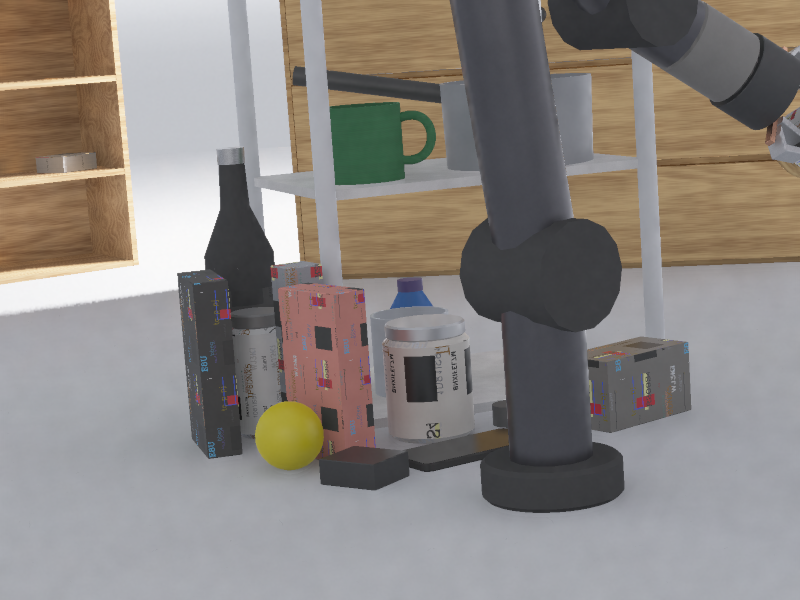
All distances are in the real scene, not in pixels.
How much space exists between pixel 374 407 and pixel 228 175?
0.974ft

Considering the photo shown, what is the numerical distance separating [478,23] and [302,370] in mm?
452

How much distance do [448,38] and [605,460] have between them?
4.838 feet

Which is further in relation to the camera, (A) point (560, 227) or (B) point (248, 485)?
(B) point (248, 485)

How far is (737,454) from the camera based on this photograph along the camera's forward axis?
1.692m

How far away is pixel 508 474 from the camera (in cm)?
154.8

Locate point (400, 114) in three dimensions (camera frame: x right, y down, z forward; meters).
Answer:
(0.001, -0.199, 1.933)

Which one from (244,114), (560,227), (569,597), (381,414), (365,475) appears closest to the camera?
(569,597)

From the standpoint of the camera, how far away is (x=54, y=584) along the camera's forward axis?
1.437 metres

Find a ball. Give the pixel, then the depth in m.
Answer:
[289, 435], 1.719 m

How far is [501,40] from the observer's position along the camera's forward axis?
1.483 m

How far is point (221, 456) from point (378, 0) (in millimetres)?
1294

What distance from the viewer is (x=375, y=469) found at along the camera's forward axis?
165.2 centimetres

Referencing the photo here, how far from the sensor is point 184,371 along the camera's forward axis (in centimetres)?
230.9

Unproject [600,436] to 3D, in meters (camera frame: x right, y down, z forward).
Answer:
(0.200, 0.136, 1.801)

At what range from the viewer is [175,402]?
83.37 inches

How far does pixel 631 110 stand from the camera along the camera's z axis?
287.9 centimetres

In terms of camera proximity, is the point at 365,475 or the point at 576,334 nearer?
the point at 576,334
